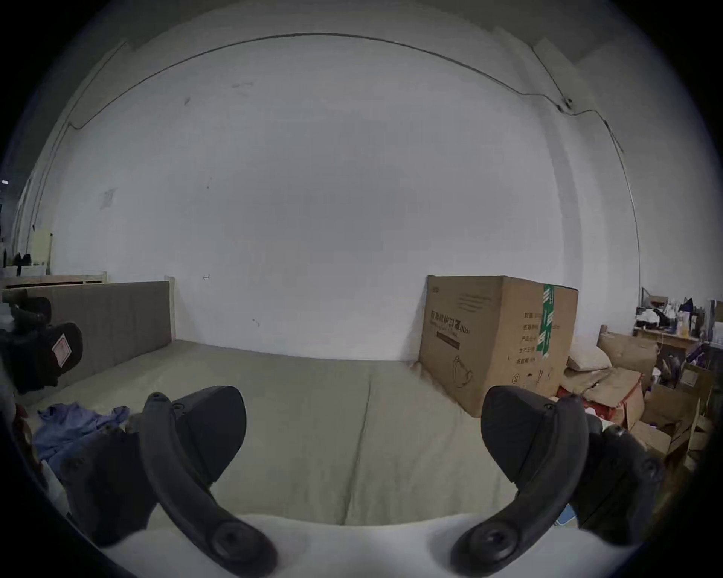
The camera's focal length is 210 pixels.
(1) distance from camera to the spot at pixel (335, 253)?
(A) 109.8 centimeters
(B) 175.2 centimeters
(C) 68.8 centimeters
Solution: (A) 109.8 centimeters
(2) distance from camera to the spot at pixel (498, 292)?
(A) 161.2 centimeters
(B) 58.9 centimeters
(C) 97.5 centimeters
Solution: (B) 58.9 centimeters
(3) distance from camera to the spot at pixel (403, 119)?
(A) 904.6 centimeters
(B) 445.5 centimeters
(C) 219.4 centimeters
(D) 108.0 centimeters
Solution: (D) 108.0 centimeters
(4) distance from camera to the spot at pixel (411, 422)?
(A) 17.5 centimeters
(B) 58.1 centimeters
(C) 9.6 centimeters
(D) 31.8 centimeters
Solution: (B) 58.1 centimeters
(5) distance from camera to the spot at pixel (508, 209)?
(A) 26.9 centimeters
(B) 44.3 centimeters
(C) 72.9 centimeters
(D) 120.1 centimeters
Solution: (D) 120.1 centimeters
